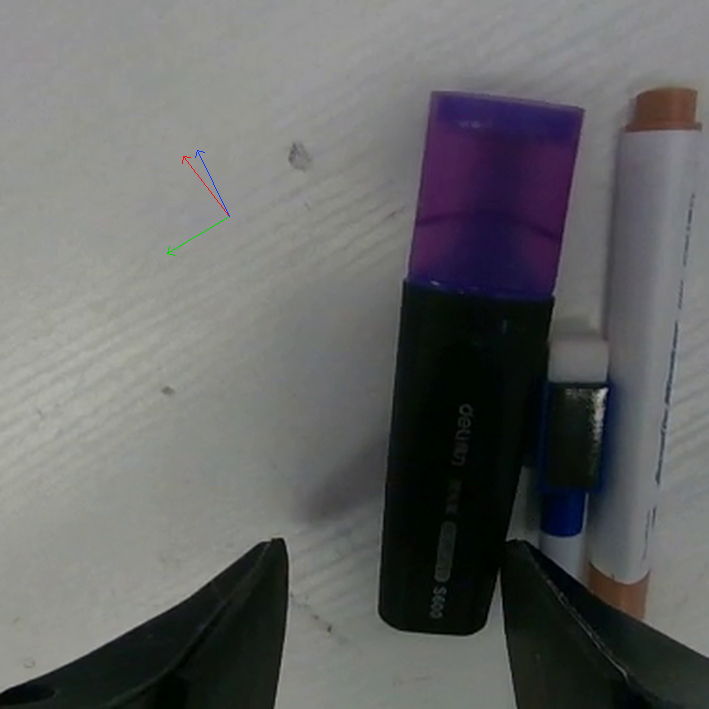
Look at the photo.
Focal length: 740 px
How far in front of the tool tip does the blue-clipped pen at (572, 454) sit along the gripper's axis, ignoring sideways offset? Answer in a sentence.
Looking down the gripper's axis, the fingertips are behind the blue-clipped pen at (572, 454) by 0.5 centimeters.
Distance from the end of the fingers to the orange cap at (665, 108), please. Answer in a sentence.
The straight-line distance between the gripper tips and the orange cap at (665, 108) is 9.1 centimeters.
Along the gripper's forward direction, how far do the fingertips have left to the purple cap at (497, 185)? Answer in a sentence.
To be level with the purple cap at (497, 185), the gripper must still advance 2.9 centimeters.
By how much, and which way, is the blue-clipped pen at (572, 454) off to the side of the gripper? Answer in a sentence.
Centering the tool tip on the blue-clipped pen at (572, 454) calls for a sideways translation of 3.4 centimeters to the right.
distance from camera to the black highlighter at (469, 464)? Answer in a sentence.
Seen from the camera, the black highlighter at (469, 464) lies at a depth of 13.9 centimeters.
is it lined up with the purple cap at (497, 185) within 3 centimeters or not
nope
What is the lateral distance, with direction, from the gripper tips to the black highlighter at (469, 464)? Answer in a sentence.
The TCP must translate sideways to align with the black highlighter at (469, 464), by 1.5 centimeters to the right.
